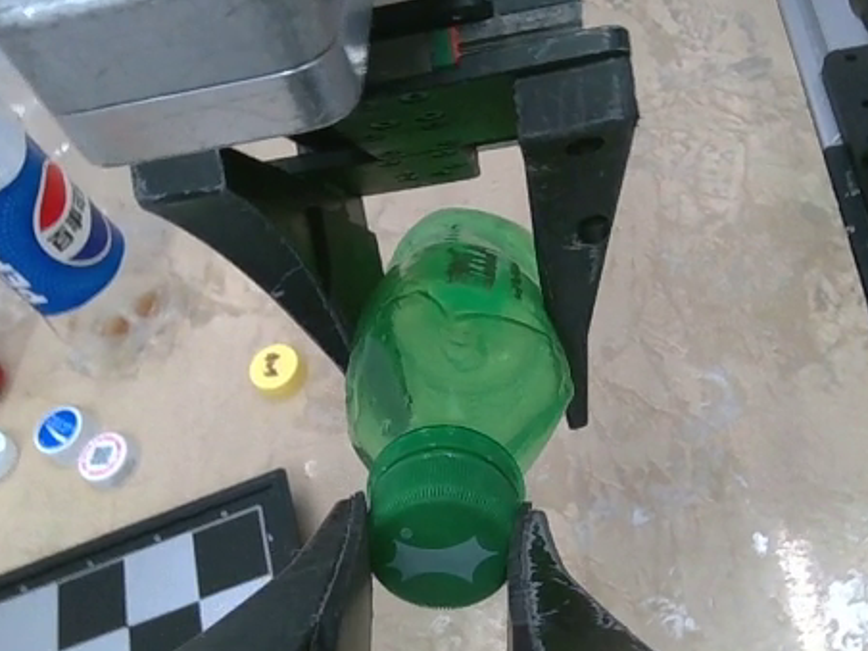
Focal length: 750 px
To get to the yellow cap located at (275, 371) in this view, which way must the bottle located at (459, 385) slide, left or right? left
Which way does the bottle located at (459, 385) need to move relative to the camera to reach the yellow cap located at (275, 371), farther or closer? farther
